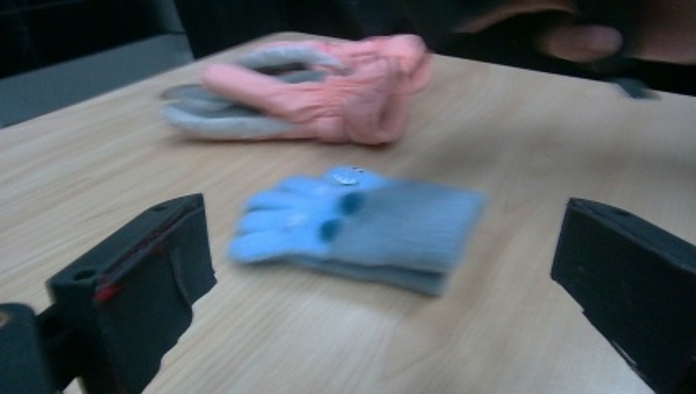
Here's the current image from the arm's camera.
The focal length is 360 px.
In this image, the depth of point (25, 150) is roughly thirty-four centimetres.
Along the camera's viewing axis, the blue glove @ (353, 225) is nineteen centimetres out.
The camera is separated from point (266, 340) by seventeen centimetres.
Of the two, point (522, 176) and point (161, 237), the one nearest the camera is point (161, 237).
From where the picture was taken, point (168, 294) is about seven centimetres away.
In camera coordinates, point (642, 140) has a depth of twenty-seven centimetres.
The camera depth at point (245, 248) is twenty centimetres.
A string stretched from point (25, 150) to the blue glove @ (353, 225) would measure thirty-five centimetres.
